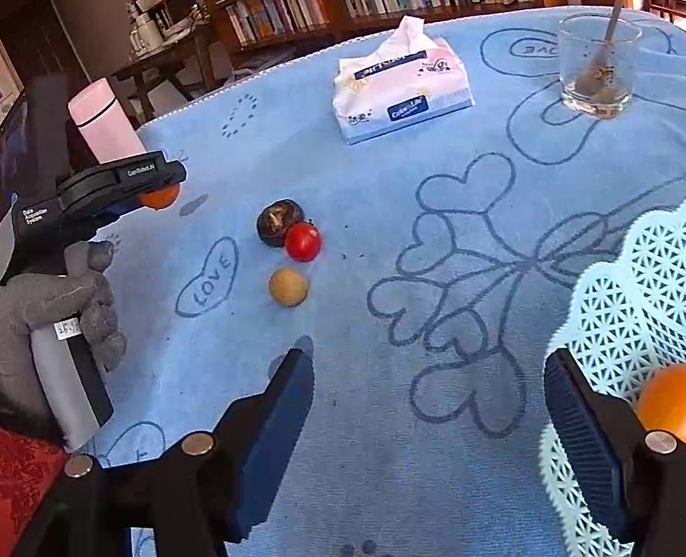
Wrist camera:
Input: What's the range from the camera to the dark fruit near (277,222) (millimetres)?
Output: The camera is 333mm from the dark fruit near (277,222).
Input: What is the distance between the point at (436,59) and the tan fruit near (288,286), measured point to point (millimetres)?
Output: I'd say 249mm.
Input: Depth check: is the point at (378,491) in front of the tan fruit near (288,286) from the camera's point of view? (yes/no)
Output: Yes.
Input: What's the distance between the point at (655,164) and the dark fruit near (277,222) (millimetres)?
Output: 284mm
